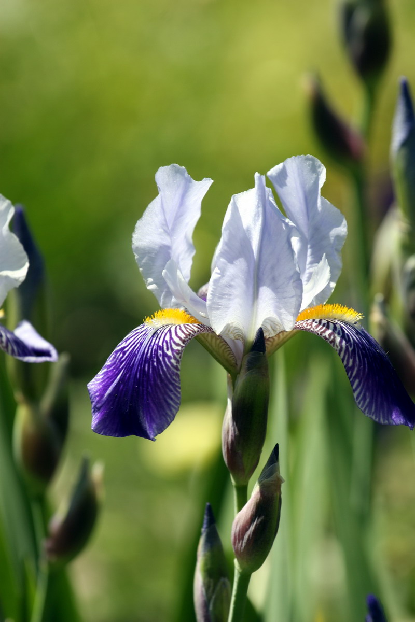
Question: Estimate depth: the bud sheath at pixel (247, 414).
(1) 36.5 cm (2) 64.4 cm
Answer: (1) 36.5 cm

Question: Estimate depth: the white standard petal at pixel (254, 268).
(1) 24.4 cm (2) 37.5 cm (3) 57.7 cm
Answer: (2) 37.5 cm

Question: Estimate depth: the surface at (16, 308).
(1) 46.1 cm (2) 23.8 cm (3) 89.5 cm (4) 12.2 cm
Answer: (1) 46.1 cm

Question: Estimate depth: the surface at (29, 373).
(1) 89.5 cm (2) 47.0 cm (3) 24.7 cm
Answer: (2) 47.0 cm

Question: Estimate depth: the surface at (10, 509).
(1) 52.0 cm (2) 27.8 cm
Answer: (1) 52.0 cm

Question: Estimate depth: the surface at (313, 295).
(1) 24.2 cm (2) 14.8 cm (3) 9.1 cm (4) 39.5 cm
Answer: (4) 39.5 cm

